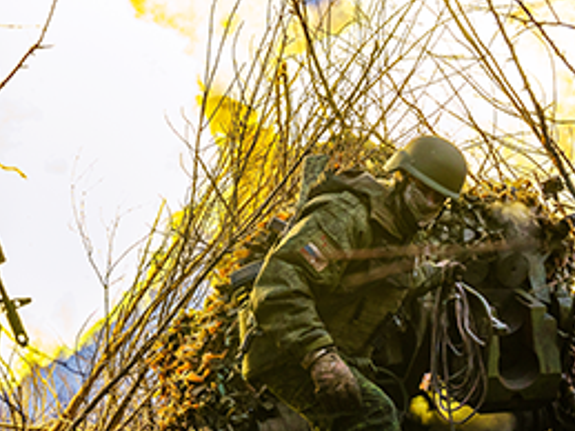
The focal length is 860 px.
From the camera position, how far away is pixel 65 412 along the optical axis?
478cm

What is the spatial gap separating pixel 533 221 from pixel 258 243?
163 cm

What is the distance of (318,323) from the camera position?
3.62 m

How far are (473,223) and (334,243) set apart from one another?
68.8 inches

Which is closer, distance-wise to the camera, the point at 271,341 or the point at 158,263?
the point at 271,341

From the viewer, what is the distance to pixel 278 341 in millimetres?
3584

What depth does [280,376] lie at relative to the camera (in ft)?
12.6

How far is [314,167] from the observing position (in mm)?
4291

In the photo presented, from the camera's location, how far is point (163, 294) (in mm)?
5167

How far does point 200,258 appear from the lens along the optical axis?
5.25m

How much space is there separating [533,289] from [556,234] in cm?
38

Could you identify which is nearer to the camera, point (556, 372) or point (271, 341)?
point (271, 341)

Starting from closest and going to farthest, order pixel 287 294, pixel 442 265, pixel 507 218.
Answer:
pixel 287 294, pixel 442 265, pixel 507 218

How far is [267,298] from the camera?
11.9 feet

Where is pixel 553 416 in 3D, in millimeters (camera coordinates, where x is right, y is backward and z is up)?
(1620, -5253, -1226)

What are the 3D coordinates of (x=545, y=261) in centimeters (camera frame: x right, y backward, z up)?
(151, -513, -27)

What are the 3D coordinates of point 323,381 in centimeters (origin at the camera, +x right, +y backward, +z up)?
(14, -349, -68)

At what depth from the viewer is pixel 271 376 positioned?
3838mm

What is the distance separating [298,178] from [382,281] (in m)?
1.59

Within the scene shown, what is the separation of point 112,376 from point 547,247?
2.68 metres

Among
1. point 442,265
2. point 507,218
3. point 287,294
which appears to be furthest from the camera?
point 507,218

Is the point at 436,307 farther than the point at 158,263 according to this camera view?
No

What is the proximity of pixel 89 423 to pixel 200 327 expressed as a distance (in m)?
1.02
